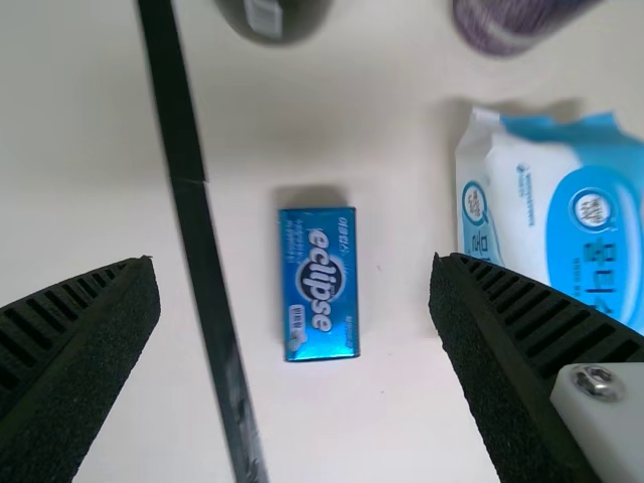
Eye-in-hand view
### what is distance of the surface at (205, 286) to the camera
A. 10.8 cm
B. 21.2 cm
B

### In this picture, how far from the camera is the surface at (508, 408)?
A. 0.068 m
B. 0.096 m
A

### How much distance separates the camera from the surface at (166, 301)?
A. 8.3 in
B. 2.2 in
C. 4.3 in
A

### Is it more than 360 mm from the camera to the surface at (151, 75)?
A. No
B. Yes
A

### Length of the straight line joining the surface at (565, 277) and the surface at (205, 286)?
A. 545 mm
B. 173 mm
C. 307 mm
B

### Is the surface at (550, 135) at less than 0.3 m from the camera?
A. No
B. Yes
B

